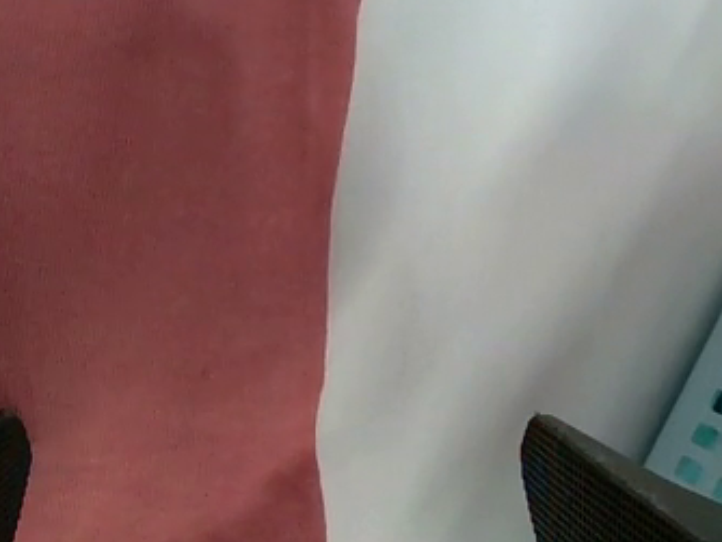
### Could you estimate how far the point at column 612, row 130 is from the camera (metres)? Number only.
0.212

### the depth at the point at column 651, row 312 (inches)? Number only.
9.7

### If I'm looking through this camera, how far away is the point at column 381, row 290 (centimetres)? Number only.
18.6

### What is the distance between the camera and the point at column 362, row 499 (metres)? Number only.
0.203

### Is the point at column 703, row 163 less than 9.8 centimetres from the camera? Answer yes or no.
no

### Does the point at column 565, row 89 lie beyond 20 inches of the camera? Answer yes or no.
no

